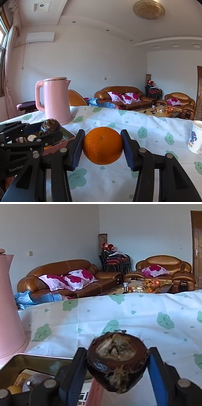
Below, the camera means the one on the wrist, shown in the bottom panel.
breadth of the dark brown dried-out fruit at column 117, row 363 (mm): 40
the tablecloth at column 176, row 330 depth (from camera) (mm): 380
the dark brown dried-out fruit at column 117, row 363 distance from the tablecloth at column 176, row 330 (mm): 316
